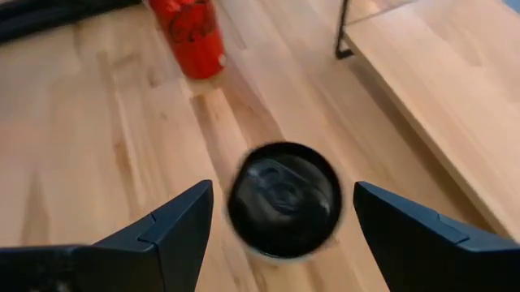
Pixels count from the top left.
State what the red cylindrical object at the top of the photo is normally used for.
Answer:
holding a drink
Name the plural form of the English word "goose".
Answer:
The plural of "goose" is "geese".
Can you tell whether the thing at (283, 199) is broader than 20 mm?
Answer:
yes
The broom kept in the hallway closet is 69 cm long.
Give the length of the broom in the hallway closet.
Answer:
69 cm
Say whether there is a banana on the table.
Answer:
No, there is no banana on the table.
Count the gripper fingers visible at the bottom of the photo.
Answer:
There are two gripper fingers.
